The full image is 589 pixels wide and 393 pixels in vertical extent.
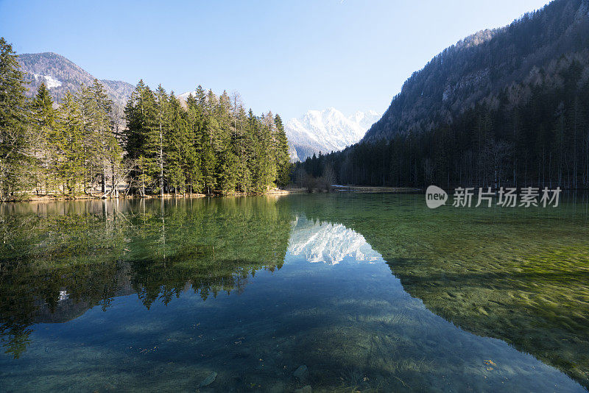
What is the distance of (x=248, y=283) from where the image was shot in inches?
231

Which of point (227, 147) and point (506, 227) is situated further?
point (227, 147)

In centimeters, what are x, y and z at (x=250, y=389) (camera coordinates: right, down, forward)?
(-45, 200, 265)

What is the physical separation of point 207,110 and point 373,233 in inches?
1779

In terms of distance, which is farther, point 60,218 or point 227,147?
point 227,147

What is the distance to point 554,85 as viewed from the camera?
59.8m

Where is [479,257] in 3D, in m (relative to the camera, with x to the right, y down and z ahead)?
(5.53, 1.82, 7.65)

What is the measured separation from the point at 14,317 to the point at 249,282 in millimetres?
3939

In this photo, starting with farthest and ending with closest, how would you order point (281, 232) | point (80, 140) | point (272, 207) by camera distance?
point (80, 140) > point (272, 207) > point (281, 232)

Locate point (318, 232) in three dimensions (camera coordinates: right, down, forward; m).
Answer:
(1.11, 1.69, 11.88)

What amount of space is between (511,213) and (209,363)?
73.5 ft

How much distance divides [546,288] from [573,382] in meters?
3.38

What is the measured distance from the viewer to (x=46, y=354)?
3.28 m

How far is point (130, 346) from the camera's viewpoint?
11.5 feet

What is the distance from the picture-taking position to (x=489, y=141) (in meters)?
56.8

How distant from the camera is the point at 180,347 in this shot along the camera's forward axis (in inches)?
135

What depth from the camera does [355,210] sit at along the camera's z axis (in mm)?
21750

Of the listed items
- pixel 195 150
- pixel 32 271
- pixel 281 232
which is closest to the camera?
pixel 32 271

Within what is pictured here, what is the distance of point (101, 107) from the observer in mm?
40250

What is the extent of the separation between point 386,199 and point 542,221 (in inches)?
857

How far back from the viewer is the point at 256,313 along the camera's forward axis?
441 centimetres

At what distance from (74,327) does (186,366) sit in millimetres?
2338

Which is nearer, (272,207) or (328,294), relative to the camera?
(328,294)
